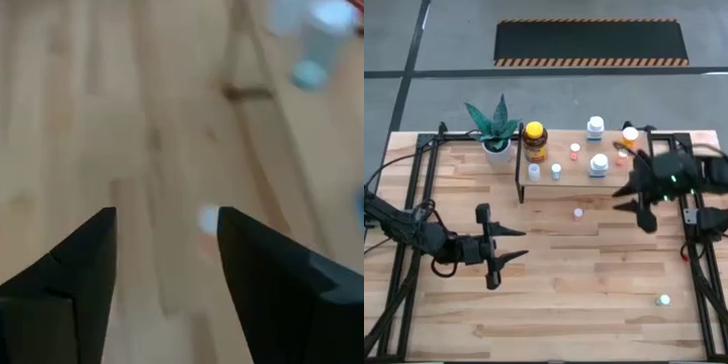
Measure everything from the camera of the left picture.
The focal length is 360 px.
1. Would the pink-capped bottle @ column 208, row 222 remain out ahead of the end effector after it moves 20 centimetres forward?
Yes.
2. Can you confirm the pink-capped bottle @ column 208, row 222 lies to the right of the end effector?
Yes.
